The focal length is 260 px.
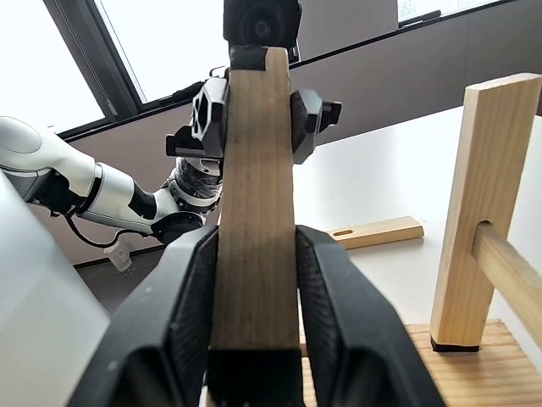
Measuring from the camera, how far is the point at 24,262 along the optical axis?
19.8 cm

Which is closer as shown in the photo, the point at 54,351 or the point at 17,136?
the point at 54,351

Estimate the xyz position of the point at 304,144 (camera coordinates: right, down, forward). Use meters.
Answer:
(0.018, -0.035, 0.123)

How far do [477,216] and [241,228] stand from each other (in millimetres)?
179

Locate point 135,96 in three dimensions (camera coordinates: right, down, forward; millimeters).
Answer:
(-659, -612, 1292)

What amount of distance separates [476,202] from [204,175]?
30.9 centimetres

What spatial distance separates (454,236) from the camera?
190mm

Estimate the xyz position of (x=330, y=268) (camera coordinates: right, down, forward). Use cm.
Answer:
(1.7, 1.3, 6.9)

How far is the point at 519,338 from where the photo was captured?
0.239 meters

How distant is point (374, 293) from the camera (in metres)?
0.063

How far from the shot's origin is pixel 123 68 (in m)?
1.237

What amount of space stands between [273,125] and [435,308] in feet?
0.715

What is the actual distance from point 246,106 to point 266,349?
0.109 m

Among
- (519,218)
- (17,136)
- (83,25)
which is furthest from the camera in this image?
(83,25)

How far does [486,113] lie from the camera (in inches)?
6.32

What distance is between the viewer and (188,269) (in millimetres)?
68

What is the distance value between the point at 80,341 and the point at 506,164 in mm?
350

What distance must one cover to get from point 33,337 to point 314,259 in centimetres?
22.5

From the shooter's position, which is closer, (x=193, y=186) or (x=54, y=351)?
(x=54, y=351)

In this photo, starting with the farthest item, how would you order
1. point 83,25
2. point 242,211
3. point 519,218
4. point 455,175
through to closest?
point 83,25, point 519,218, point 455,175, point 242,211

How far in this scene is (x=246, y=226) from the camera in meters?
0.097

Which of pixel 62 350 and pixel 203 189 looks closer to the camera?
pixel 62 350

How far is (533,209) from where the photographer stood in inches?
14.02
